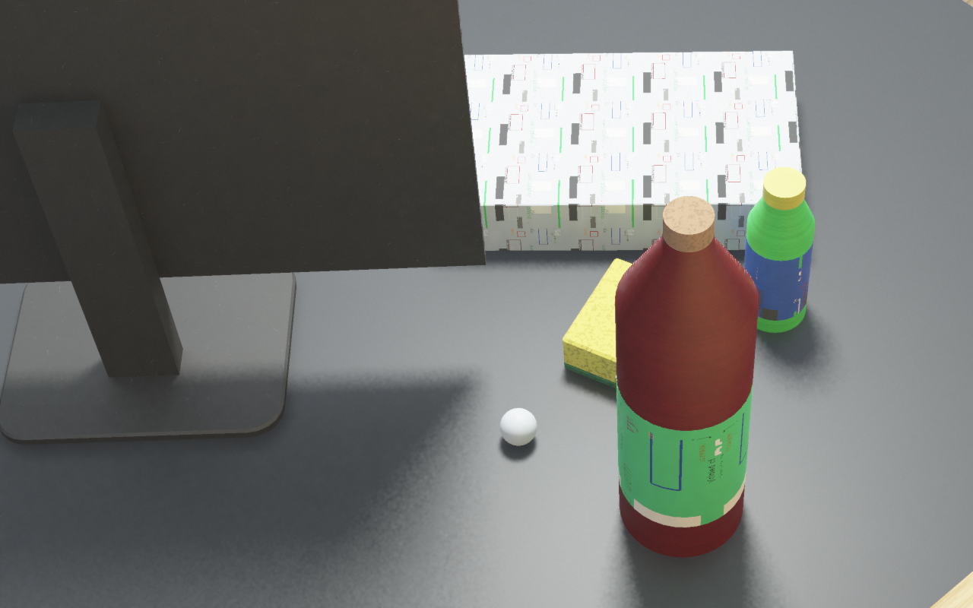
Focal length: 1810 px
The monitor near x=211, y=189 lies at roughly 126 centimetres from the camera.
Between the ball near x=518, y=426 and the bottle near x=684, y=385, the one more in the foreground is the bottle.
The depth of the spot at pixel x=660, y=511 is 122 centimetres.
